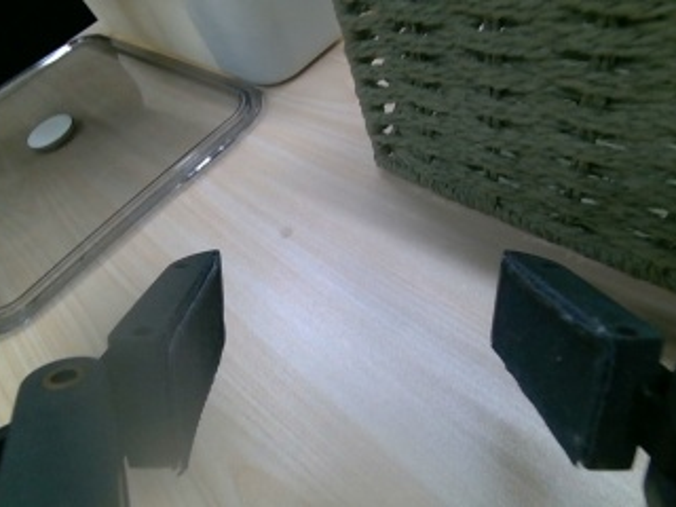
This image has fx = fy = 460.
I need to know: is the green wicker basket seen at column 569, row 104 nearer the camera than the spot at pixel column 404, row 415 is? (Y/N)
Y

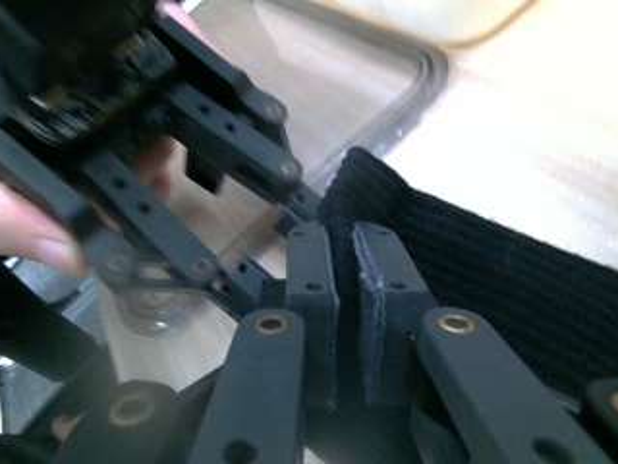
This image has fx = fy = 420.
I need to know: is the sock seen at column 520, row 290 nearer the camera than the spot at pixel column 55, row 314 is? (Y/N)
Y

